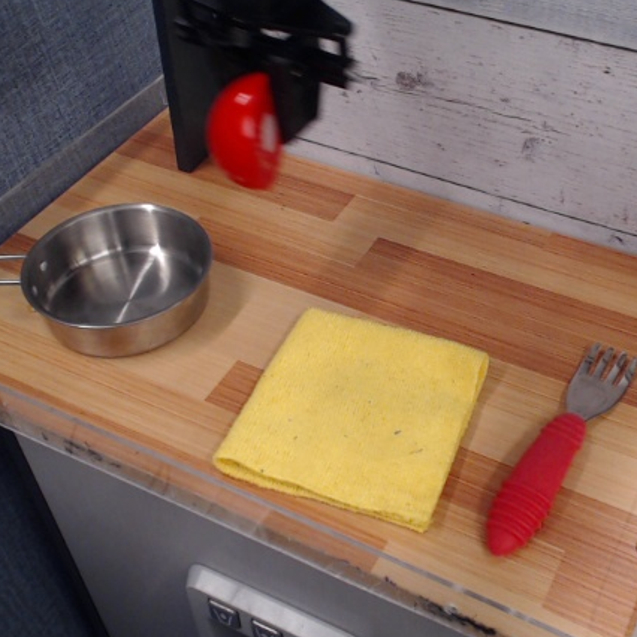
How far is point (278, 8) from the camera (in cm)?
41.1
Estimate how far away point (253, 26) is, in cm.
41.0
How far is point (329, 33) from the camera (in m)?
0.397
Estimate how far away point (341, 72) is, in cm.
41.1
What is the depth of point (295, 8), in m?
0.413
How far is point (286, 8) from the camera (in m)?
0.414
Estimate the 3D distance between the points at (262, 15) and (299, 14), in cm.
1.7
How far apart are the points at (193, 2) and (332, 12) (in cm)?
7.0
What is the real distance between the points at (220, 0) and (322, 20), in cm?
4.8
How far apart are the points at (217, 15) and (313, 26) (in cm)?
5.1
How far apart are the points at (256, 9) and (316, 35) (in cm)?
3.0
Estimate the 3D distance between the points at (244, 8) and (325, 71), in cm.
4.5
